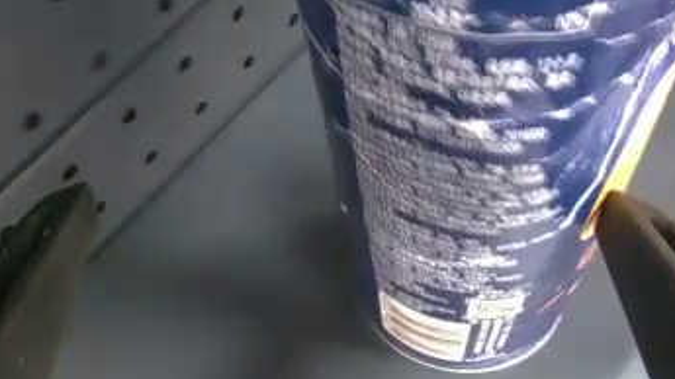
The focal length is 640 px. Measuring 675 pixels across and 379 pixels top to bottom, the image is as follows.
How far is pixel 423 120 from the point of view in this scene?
0.100 metres

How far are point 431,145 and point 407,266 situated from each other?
0.139ft

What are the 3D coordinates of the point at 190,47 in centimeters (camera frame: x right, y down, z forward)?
(-4.8, -4.6, 21.3)

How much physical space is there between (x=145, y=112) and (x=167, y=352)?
0.080 metres

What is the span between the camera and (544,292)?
144mm

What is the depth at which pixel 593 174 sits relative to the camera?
11.3cm

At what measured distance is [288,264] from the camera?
0.732 feet

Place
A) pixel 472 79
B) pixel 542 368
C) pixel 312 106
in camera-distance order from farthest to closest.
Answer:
1. pixel 312 106
2. pixel 542 368
3. pixel 472 79

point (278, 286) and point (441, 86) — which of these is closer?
point (441, 86)

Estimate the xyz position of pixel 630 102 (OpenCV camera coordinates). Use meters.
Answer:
(0.043, -0.013, 0.100)

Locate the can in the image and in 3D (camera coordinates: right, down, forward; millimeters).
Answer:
(470,182), at (22, -1, 110)

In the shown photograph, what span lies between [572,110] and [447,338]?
0.262 ft

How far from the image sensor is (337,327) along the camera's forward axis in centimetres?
21.2

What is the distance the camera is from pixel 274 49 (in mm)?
254

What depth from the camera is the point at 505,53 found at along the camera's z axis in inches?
3.38

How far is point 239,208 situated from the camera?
0.235 metres

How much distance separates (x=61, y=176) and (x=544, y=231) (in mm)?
141

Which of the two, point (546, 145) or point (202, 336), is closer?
point (546, 145)
